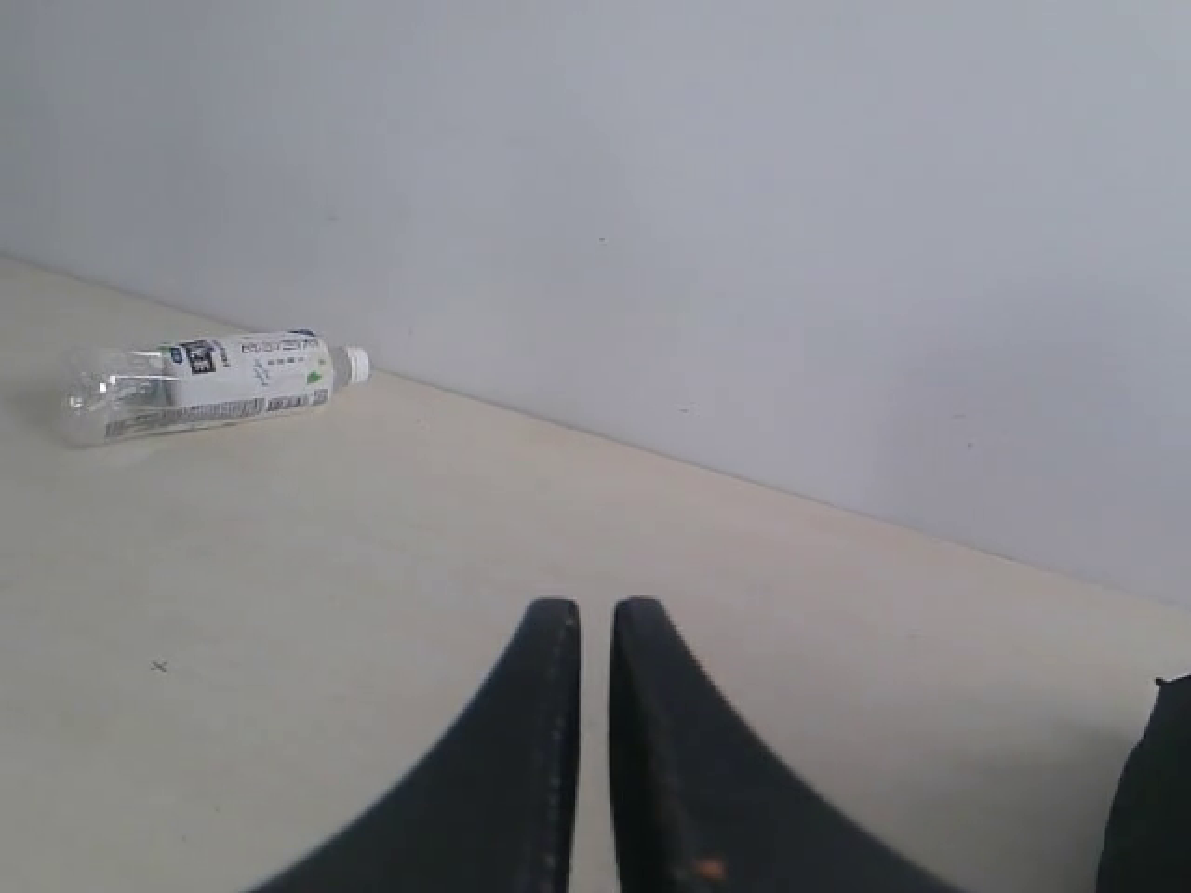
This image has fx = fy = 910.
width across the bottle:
6.3 cm
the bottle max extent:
22.4 cm
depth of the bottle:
63.8 cm
